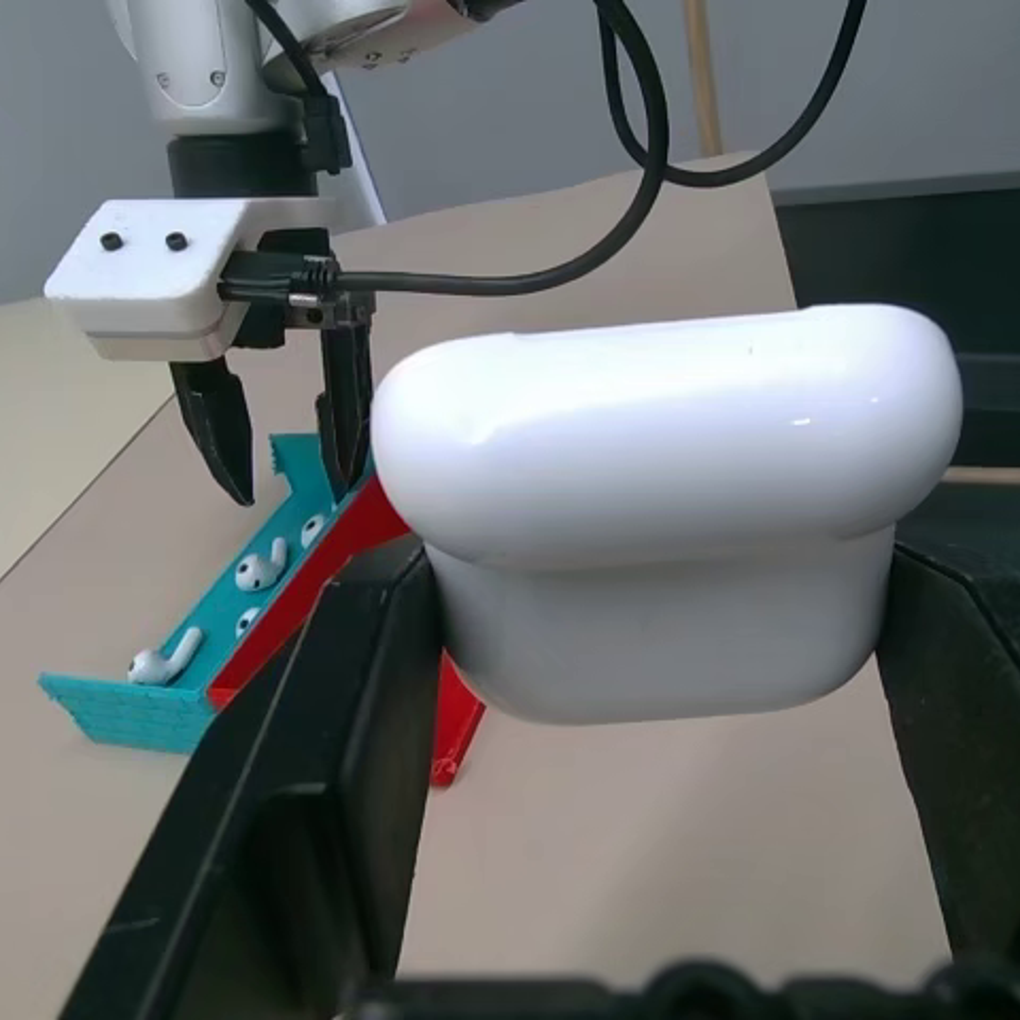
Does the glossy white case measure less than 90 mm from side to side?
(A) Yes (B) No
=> A
